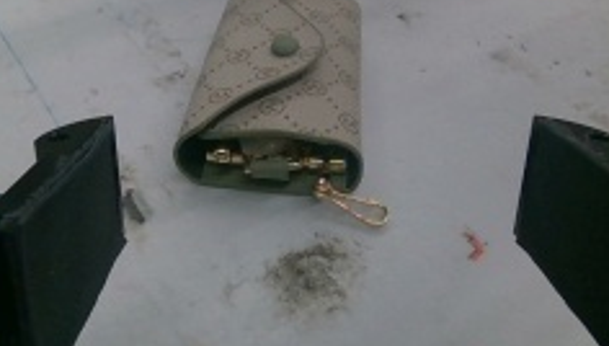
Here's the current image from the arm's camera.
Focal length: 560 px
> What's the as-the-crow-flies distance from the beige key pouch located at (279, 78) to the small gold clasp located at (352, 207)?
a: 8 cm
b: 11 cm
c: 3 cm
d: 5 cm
d
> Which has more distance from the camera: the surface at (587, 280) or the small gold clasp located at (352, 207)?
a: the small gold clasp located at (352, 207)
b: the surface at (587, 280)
a
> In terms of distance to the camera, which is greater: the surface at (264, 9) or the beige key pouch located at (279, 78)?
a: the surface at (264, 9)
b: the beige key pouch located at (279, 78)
a
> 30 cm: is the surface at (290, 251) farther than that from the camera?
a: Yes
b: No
b
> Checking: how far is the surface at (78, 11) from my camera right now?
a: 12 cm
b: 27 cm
b
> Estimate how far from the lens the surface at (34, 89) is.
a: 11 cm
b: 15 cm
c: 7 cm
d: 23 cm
d
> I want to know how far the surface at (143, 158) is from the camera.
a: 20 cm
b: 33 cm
a
